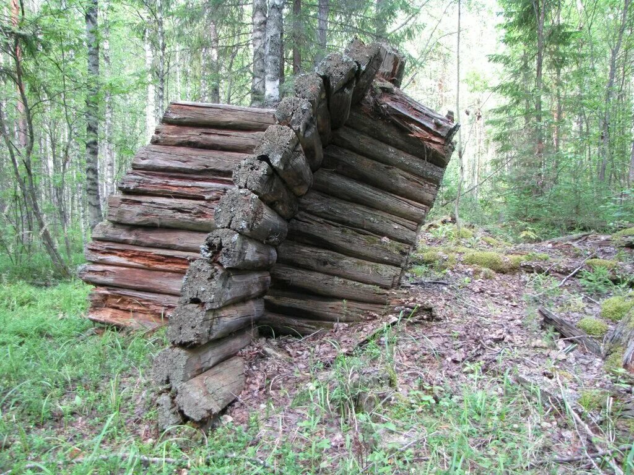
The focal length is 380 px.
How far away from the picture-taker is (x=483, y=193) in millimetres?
15289

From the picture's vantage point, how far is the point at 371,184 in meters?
4.93

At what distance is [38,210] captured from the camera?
8.41 meters

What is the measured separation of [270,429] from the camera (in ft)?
9.27

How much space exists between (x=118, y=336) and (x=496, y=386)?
12.8 feet

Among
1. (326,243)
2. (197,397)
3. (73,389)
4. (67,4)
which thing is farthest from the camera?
(67,4)

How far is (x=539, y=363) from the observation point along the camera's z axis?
11.0 ft

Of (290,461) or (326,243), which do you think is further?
(326,243)

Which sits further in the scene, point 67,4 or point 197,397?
point 67,4

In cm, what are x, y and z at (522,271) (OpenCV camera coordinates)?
(346, 57, 647)

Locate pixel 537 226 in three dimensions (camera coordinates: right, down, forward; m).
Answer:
(6.14, -0.32, 10.66)

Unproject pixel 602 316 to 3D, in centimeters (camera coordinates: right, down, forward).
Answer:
(321, 89, 432)

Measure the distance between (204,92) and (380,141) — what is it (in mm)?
14496

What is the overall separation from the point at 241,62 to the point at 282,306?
40.2 ft

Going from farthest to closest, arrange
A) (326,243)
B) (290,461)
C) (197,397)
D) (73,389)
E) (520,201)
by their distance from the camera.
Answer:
1. (520,201)
2. (326,243)
3. (73,389)
4. (197,397)
5. (290,461)

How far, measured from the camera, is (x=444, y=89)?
88.0 feet

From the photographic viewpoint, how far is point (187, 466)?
2441mm

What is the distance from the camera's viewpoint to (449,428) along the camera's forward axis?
8.48ft

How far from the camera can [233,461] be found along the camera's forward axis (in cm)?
250

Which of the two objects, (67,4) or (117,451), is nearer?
(117,451)

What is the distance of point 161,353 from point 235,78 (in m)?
11.1

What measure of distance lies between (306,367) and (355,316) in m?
1.06

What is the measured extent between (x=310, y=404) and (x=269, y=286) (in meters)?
1.59
